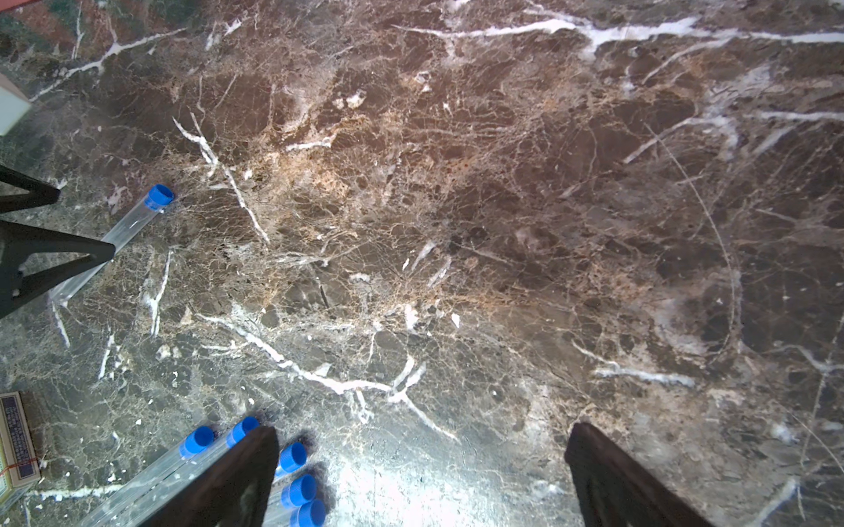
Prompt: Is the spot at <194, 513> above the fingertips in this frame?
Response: no

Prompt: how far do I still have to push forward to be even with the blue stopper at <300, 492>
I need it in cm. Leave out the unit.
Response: 5.0

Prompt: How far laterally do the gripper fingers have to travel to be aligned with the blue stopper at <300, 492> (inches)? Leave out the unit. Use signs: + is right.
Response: -3.1

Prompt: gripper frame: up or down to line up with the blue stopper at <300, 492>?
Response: down

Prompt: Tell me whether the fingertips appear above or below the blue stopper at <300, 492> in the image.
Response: above

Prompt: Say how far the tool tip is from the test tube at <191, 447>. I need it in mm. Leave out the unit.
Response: 223

